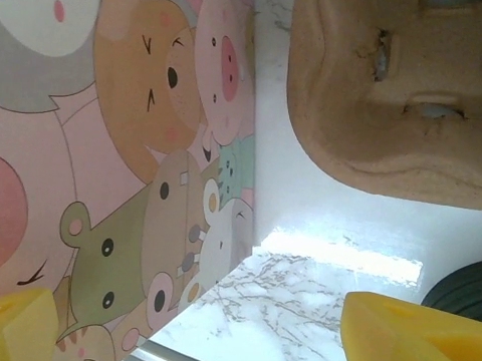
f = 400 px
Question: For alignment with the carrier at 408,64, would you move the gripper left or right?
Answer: Right.

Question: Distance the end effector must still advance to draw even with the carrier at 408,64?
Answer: 100 mm.

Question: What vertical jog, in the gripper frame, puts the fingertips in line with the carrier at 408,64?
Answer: 38 mm up.

